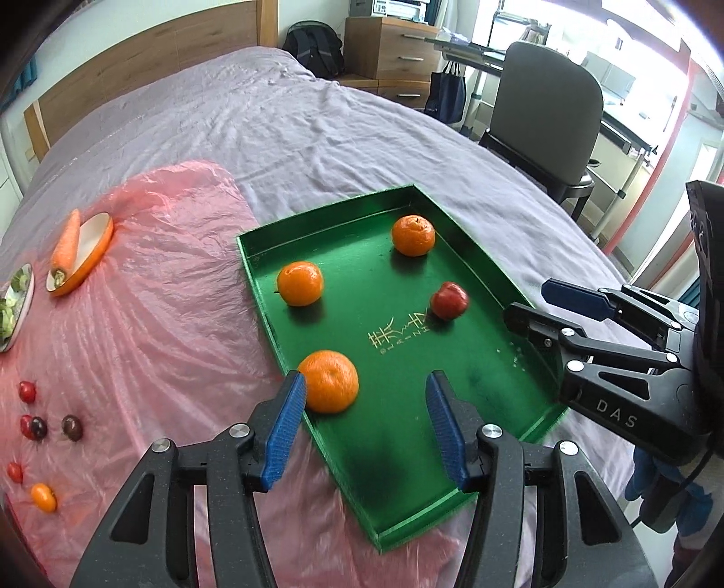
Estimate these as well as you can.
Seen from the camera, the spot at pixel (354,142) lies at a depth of 43.3 cm.
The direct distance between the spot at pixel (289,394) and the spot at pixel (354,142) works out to 46.4 cm.
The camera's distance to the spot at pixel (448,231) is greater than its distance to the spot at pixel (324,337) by 6.2 cm.
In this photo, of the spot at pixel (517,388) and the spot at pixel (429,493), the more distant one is the spot at pixel (517,388).
